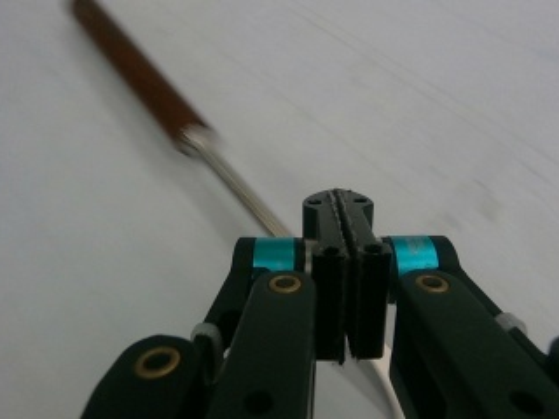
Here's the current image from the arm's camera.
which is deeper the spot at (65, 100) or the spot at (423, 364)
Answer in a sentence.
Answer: Comparing the spot at (423, 364) and the spot at (65, 100), the more distant object is the spot at (65, 100).
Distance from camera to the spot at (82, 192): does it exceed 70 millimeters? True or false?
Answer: true
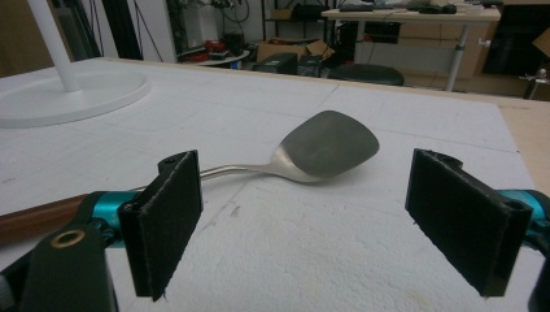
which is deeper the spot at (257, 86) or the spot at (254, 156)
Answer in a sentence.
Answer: Comparing the spot at (254, 156) and the spot at (257, 86), the more distant object is the spot at (257, 86).
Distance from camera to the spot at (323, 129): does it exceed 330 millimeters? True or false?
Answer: false
